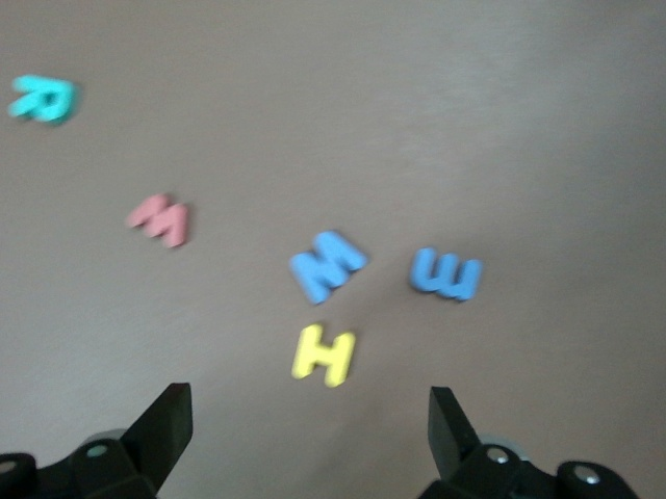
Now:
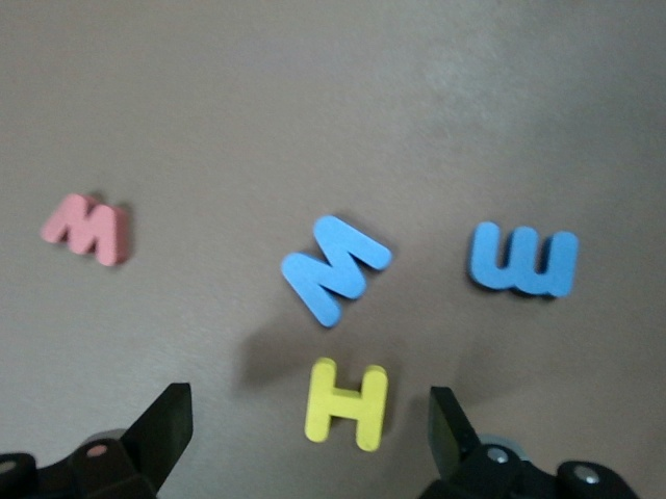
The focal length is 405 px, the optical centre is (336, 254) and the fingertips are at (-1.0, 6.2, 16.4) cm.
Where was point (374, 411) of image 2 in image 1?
[341, 361]
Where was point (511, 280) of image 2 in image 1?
[436, 286]
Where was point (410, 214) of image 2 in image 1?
[381, 236]
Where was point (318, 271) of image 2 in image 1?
[315, 267]
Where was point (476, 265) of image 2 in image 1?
[415, 274]
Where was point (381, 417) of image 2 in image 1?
[346, 365]
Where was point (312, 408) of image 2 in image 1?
[298, 356]
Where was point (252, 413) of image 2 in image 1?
[256, 357]
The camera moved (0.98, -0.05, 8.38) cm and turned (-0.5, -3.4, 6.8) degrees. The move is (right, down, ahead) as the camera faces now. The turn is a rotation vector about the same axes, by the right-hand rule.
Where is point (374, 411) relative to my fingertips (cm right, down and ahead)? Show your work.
Same point in image 1: (341, 361)
Lens distortion: small
Without the rotation = (341, 361) rotated by (0.5, 3.4, -6.8) degrees = (377, 355)
Shift in y = 355 - 411 = -56 px
Pixels from centre = 355 - 254 = 101 px
Depth = (focal length × move down - pixels from centre × move ahead) / shift = (405 × (-0.05) - 101 × 8.38) / (-56) = (-20.25 - 846.38) / (-56) = -866.63 / (-56) = 15.5 cm
Right of the camera = (x - centre x) × depth / focal length = (374 - 336) × 15.5 / 405 = 1.5 cm
Down from the camera = (y - centre y) × depth / focal length = (411 - 254) × 15.5 / 405 = 6.0 cm
From the fingertips = (right, down, depth) - fingertips = (1.5, 6.0, 15.5) - (-1.0, 6.2, 16.4) = (2.5, -0.2, -0.9) cm
Would the fingertips close on that exact spot? maybe
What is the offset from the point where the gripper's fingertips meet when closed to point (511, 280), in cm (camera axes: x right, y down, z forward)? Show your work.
Same point in image 1: (436, 286)
Lens distortion: small
Without the rotation = (436, 286) rotated by (0.5, 3.4, -6.8) degrees = (465, 269)
Shift in x = 465 - 511 = -46 px
Pixels from centre = 465 - 336 = 129 px
Depth = (focal length × move right - pixels from centre × move ahead) / shift = (405 × 0.98 - 129 × 8.38) / (-46) = (396.9 - 1081.02) / (-46) = -684.12 / (-46) = 14.9 cm
Right of the camera = (x - centre x) × depth / focal length = (511 - 336) × 14.9 / 405 = 6.4 cm
Down from the camera = (y - centre y) × depth / focal length = (280 - 254) × 14.9 / 405 = 1.0 cm
From the fingertips = (right, down, depth) - fingertips = (6.4, 1.0, 14.9) - (-1.0, 6.2, 16.4) = (7.4, -5.2, -1.5) cm
Would the fingertips close on that exact spot? no
